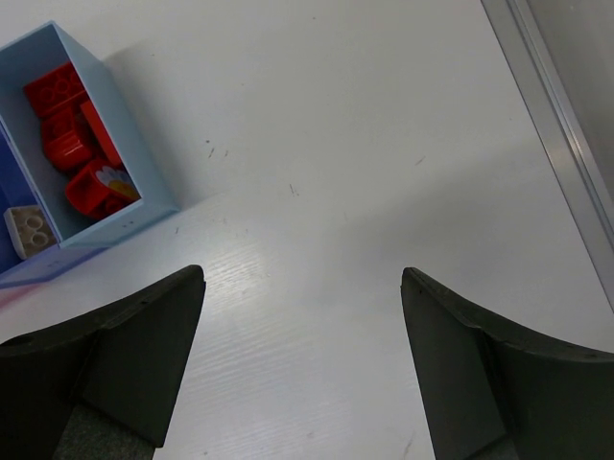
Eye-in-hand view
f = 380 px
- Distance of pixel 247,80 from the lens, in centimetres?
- 36 cm
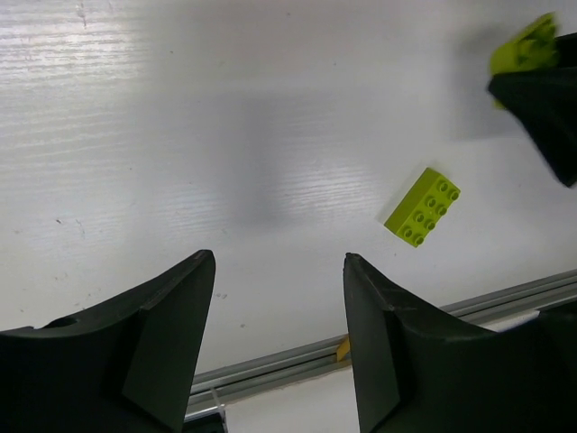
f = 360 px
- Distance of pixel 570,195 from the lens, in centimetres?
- 39 cm
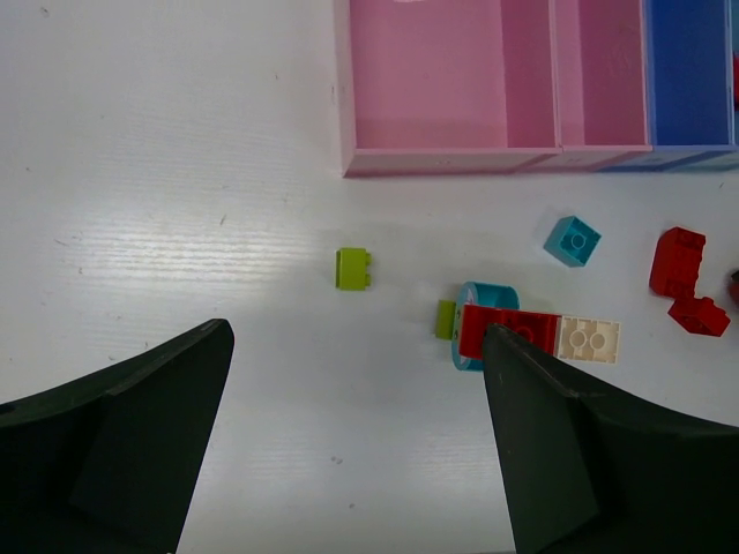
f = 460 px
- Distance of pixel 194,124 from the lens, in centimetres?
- 35 cm
